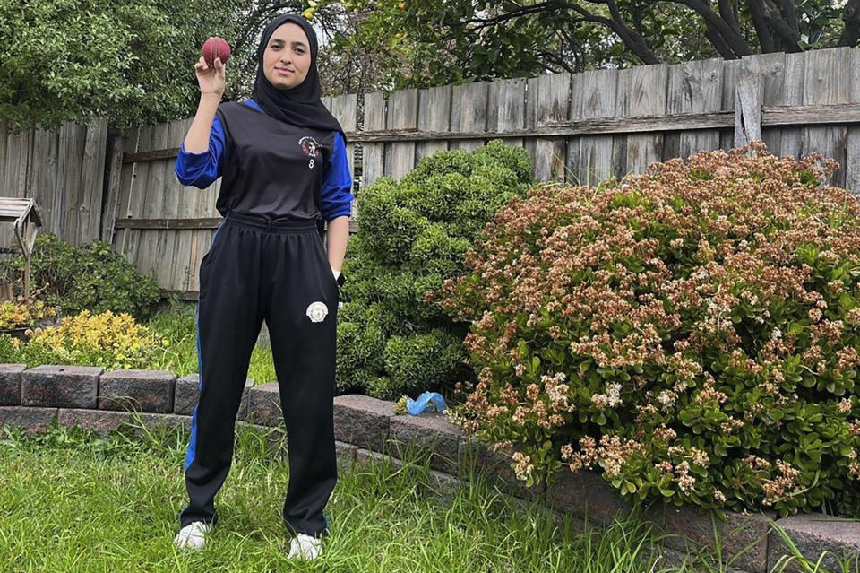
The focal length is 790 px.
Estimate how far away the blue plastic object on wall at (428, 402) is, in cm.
343.6
